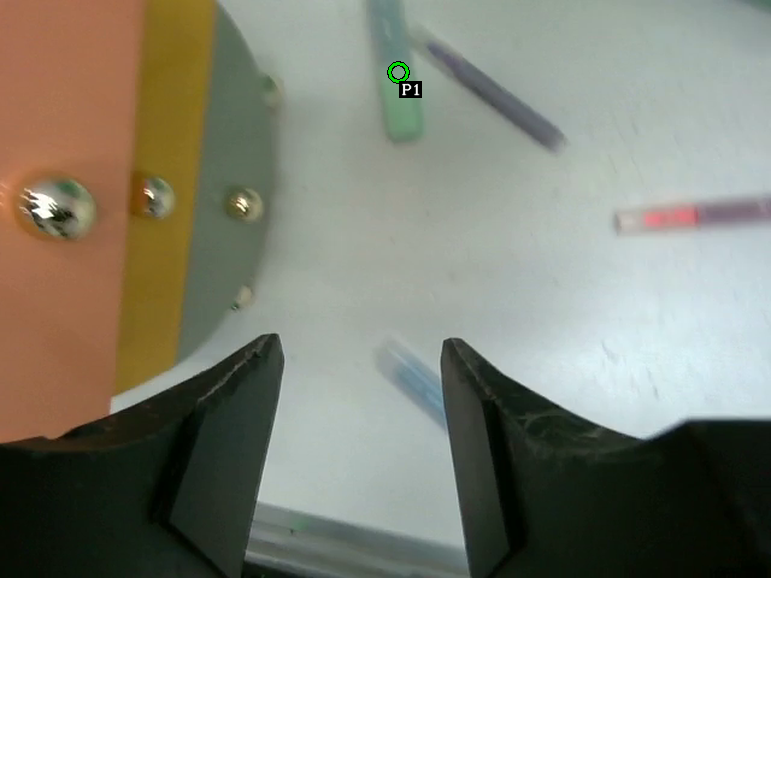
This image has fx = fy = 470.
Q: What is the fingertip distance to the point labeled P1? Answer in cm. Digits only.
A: 22.0
